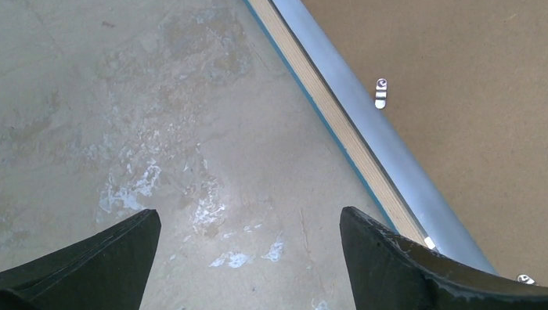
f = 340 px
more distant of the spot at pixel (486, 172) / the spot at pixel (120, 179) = spot at pixel (120, 179)
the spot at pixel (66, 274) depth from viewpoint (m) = 0.077
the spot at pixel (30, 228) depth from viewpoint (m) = 0.313
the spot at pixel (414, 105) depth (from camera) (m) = 0.282
